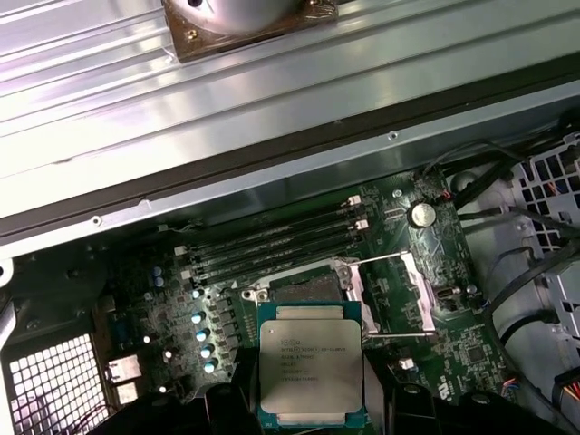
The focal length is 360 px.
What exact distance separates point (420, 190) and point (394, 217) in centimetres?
3.2

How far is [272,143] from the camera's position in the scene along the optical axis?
0.528 feet

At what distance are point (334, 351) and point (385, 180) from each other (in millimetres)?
195

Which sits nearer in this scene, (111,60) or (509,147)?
(509,147)

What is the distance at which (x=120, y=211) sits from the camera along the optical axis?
0.522ft

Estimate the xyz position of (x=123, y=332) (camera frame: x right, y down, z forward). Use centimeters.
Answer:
(-13.8, 9.2, 29.6)

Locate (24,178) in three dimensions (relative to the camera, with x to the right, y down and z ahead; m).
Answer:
(-0.253, -0.041, 0.337)

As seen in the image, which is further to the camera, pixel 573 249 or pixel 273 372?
pixel 573 249

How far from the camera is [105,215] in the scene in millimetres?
159

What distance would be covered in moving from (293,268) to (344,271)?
0.043 metres

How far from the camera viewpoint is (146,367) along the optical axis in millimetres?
285

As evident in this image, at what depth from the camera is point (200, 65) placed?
1.126 feet

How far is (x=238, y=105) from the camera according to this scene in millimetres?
338

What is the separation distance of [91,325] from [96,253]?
6.2 cm

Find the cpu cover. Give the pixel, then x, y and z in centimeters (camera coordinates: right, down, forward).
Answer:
[399, 290], at (9.2, 5.7, 30.0)

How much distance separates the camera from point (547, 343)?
1.004 feet

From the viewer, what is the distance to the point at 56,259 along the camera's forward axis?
20.7cm

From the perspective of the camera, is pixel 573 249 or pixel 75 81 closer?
pixel 573 249
